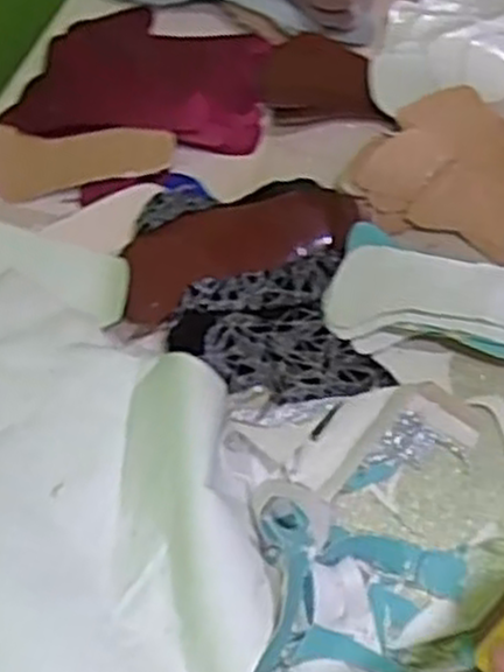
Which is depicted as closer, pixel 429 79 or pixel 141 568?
pixel 141 568

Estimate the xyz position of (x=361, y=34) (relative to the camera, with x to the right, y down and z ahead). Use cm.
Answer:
(10.6, -29.3, 85.9)

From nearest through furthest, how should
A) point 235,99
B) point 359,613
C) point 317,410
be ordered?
point 359,613 < point 317,410 < point 235,99

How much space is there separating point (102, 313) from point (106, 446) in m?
0.102

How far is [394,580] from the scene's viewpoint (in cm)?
61.5

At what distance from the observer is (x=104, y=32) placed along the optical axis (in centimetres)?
83.4

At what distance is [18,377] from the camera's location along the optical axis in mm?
687

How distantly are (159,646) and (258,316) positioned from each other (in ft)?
0.803

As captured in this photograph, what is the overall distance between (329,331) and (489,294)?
126 mm

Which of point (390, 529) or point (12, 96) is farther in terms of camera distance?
point (12, 96)

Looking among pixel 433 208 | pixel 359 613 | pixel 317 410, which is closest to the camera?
pixel 359 613

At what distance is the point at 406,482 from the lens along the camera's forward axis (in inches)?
25.68

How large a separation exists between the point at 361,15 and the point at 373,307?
34.4 centimetres

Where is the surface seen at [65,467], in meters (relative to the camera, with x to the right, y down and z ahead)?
(-0.129, 0.090, 0.651)

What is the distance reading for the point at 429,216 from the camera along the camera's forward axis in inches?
29.77

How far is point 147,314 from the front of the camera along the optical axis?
692 mm

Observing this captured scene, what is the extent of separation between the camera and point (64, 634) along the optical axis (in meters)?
0.580

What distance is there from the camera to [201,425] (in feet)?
2.053

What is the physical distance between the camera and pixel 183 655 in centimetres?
57.3

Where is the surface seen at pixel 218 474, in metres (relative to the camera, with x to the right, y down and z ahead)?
(-0.022, 0.091, 0.619)

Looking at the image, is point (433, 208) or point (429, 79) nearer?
point (433, 208)

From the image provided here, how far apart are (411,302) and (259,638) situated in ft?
0.881

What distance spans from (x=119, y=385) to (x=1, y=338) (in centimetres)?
9.9
